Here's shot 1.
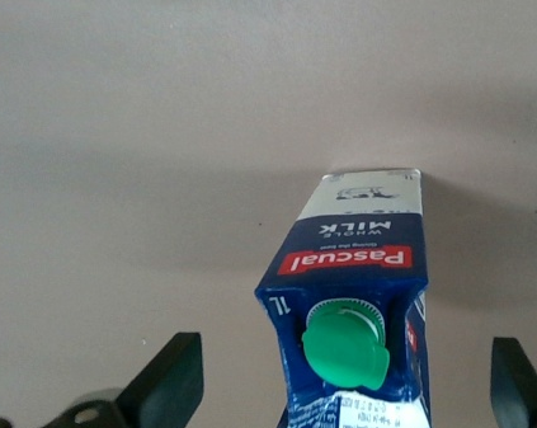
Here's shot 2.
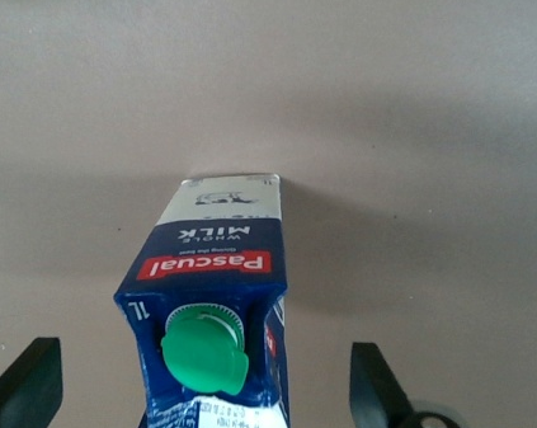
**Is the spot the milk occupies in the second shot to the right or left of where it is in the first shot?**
left

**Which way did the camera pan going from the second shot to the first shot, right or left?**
left

